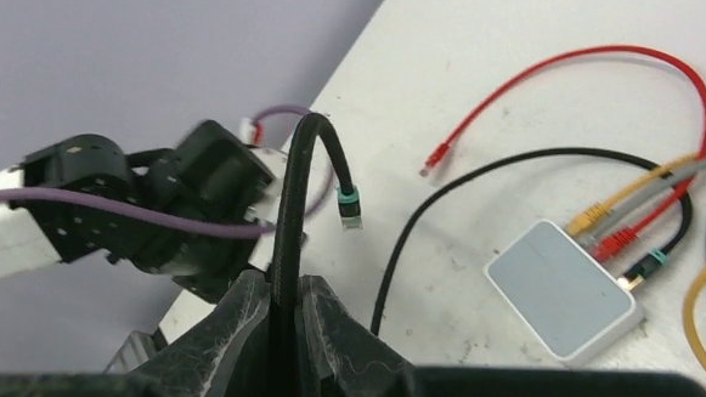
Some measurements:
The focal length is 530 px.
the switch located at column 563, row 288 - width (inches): 3
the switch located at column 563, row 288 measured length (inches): 4
